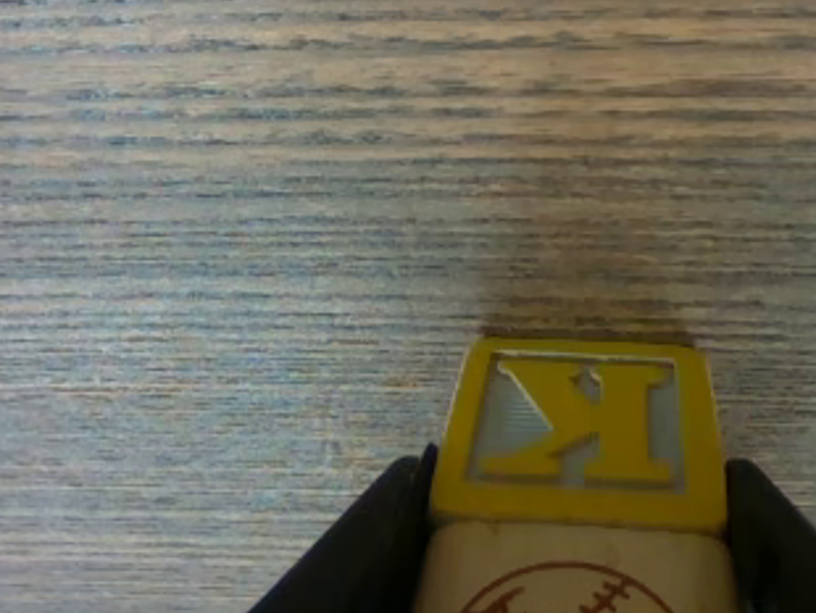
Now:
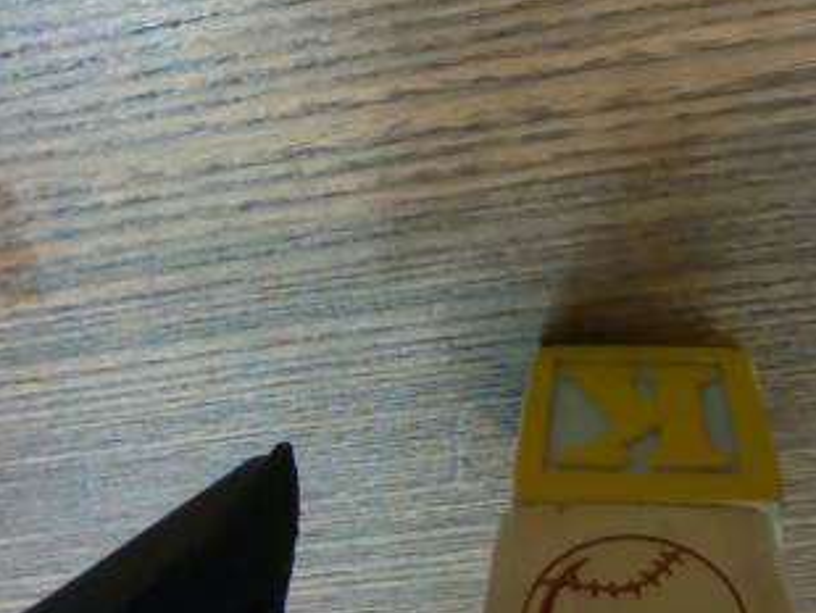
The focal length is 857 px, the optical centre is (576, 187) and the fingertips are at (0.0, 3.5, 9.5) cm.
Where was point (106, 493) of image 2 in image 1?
out of view
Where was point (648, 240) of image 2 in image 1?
[558, 241]
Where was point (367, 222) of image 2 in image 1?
[252, 178]
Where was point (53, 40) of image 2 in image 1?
out of view
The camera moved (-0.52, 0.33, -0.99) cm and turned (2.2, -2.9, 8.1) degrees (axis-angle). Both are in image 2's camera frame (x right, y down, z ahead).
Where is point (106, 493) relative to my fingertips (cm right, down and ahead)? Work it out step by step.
Same point in image 1: out of view, so can't triangulate
Depth by eye ≈ 13.3 cm
Right of the camera = (x - centre x) * depth / focal length = (106 - 576) * 13.3 / 857 = -7.3 cm
Down from the camera = (y - centre y) * depth / focal length = (493 - 187) * 13.3 / 857 = 4.7 cm
Offset = (right, down, depth) - fingertips = (-7.3, 4.7, 13.3) - (0.0, 3.5, 9.5) = (-7.3, 1.2, 3.8) cm
Between the fingers? no
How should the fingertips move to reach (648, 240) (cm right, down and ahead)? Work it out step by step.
Same point in image 1: (558, 241)
Lens distortion: small
Corrected for the turn = (558, 241) rotated by (-2.2, 2.9, -8.1) degrees = (611, 273)
Shift in x = 611 - 648 = -37 px
Pixels from centre = 611 - 576 = 35 px
Depth = (focal length * move right - pixels from centre * move ahead) / shift = (857 * (-0.52) - 35 * (-0.99)) / (-37) = (-445.64 - (-34.65)) / (-37) = -410.99 / (-37) = 11.1 cm
Right of the camera = (x - centre x) * depth / focal length = (648 - 576) * 11.1 / 857 = 0.9 cm
Down from the camera = (y - centre y) * depth / focal length = (240 - 187) * 11.1 / 857 = 0.7 cm
Offset = (right, down, depth) - fingertips = (0.9, 0.7, 11.1) - (0.0, 3.5, 9.5) = (0.9, -2.8, 1.6) cm
Between the fingers? no
